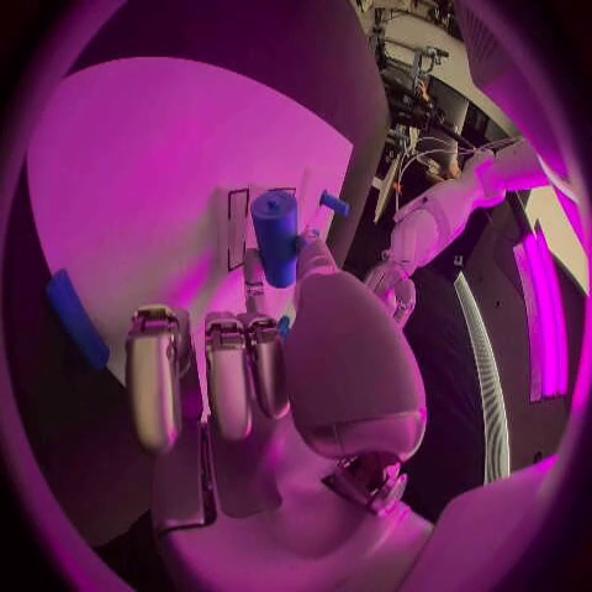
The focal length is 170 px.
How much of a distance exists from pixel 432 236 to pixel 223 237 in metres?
0.370

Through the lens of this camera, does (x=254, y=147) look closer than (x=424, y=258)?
Yes

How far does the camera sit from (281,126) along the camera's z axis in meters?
0.118

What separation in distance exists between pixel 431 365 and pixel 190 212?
1.693 meters

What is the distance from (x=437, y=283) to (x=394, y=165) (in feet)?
5.545

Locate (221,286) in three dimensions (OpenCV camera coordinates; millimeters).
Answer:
(-67, -7, 152)

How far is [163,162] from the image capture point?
0.064m

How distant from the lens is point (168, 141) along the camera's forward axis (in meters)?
0.060

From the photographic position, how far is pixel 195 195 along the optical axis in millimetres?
91

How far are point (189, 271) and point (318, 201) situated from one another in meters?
0.205

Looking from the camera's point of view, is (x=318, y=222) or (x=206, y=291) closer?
(x=206, y=291)

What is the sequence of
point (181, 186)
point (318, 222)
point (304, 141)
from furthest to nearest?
point (318, 222)
point (304, 141)
point (181, 186)

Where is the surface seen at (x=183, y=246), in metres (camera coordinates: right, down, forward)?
(-0.076, -0.028, 0.100)

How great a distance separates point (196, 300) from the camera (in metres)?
0.132

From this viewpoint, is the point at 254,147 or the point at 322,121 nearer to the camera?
the point at 254,147

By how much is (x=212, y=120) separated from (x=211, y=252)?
0.260ft

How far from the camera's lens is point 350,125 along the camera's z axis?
216 millimetres

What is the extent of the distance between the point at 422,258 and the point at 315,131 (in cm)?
28.6

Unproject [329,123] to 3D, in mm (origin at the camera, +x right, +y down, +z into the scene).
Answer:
(51, -181, 170)

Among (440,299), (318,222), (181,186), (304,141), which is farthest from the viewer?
(440,299)

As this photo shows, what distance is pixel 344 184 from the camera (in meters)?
0.314

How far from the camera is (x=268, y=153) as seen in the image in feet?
0.404

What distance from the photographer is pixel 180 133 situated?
63 mm
